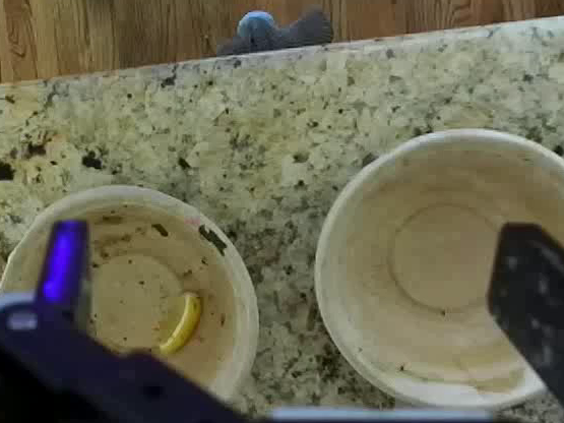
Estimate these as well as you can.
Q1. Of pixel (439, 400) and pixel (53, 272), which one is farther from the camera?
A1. Pixel (439, 400)

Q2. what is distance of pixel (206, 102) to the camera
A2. 23.8 in

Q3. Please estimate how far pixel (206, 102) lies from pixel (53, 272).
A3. 19.1 in

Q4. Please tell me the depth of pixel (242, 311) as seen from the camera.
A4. 22.5 in

